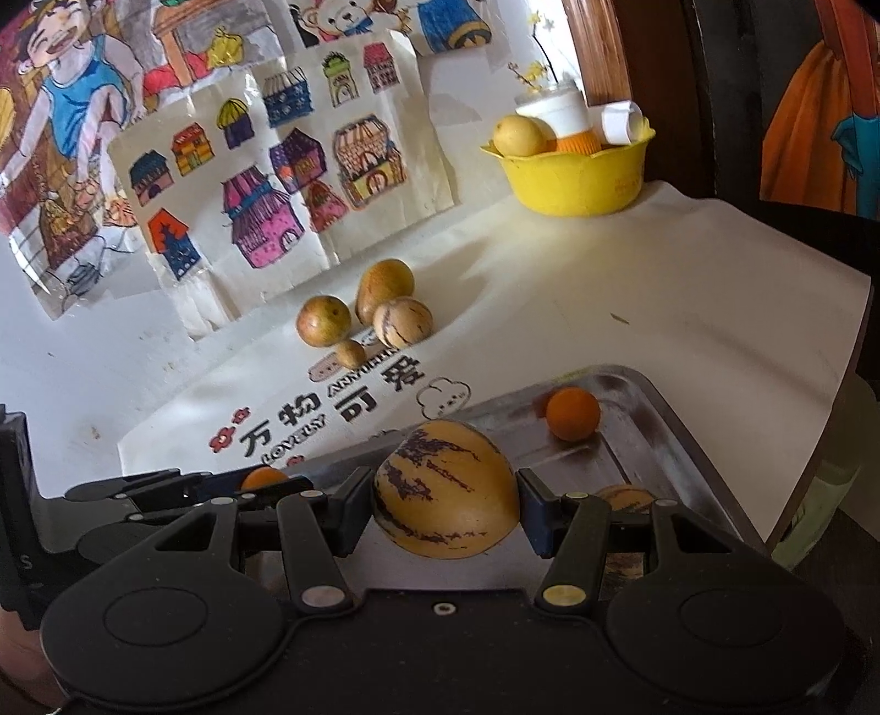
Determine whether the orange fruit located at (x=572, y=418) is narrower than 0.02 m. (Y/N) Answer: N
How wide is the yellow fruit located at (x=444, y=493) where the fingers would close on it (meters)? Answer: 0.043 m
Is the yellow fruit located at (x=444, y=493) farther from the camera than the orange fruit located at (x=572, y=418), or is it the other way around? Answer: The orange fruit
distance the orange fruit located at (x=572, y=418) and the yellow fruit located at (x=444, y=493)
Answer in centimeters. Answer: 14.7 cm
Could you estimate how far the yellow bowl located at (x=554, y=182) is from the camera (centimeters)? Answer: 40.1 cm
